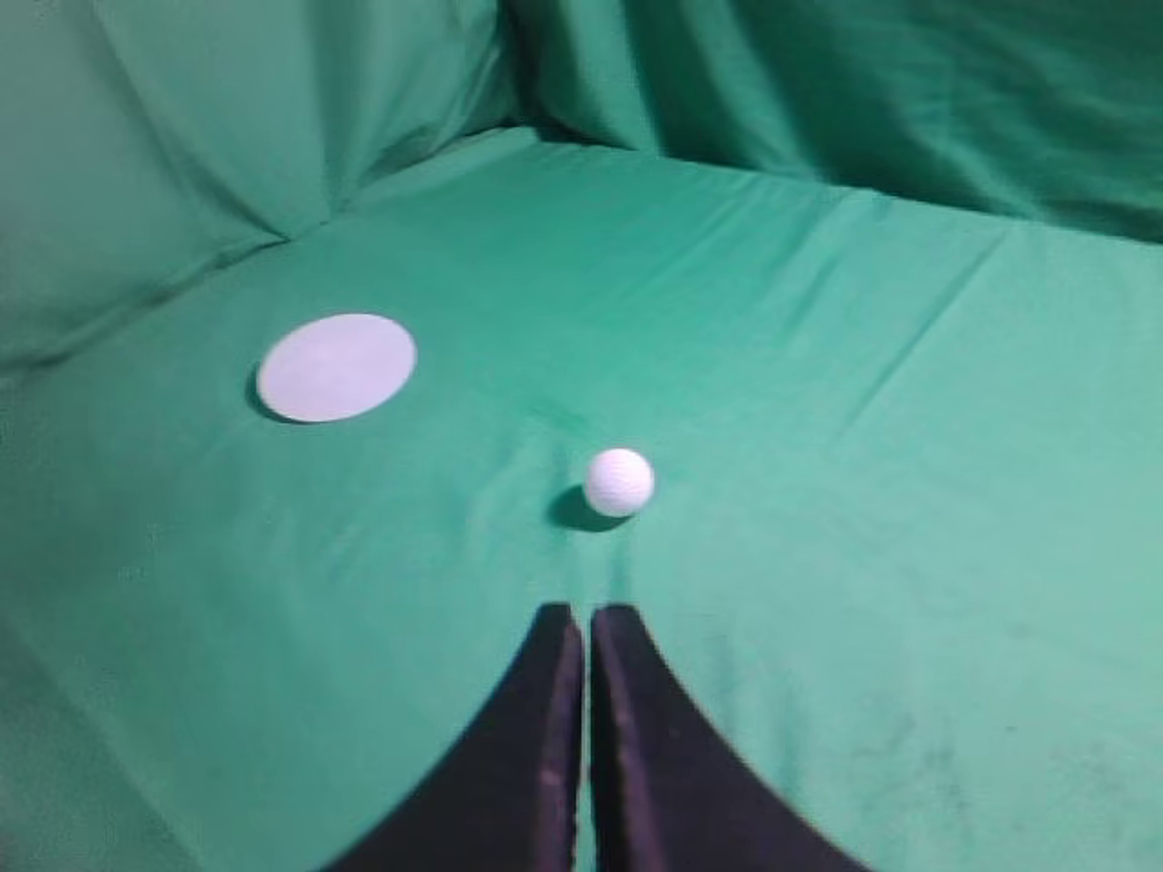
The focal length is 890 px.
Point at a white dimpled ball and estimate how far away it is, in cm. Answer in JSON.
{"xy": [620, 482], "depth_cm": 50.3}
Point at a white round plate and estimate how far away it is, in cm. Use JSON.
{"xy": [340, 364], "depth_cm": 69.5}
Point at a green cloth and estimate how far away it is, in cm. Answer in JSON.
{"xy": [891, 562], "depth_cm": 47.0}
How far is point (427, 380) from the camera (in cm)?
67.4
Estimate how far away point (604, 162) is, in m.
0.917
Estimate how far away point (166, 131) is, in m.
0.763
